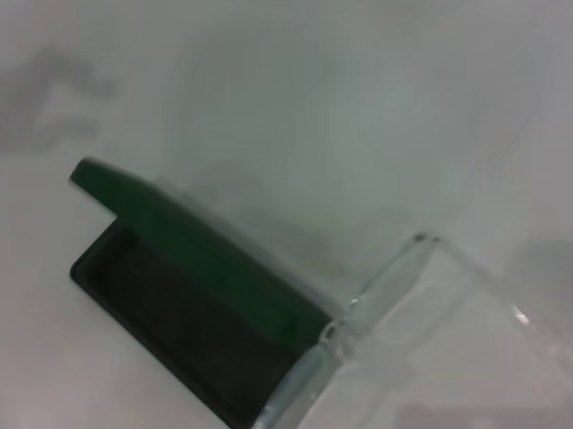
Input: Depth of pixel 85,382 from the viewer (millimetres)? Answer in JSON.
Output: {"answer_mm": 358}
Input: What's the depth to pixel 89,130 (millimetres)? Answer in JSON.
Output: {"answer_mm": 439}
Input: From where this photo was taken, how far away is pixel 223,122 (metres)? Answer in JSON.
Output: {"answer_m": 0.416}
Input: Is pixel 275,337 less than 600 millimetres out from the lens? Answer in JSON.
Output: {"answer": true}
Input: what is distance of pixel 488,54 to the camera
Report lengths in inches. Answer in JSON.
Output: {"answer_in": 15.5}
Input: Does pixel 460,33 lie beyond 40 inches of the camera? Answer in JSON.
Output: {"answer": false}
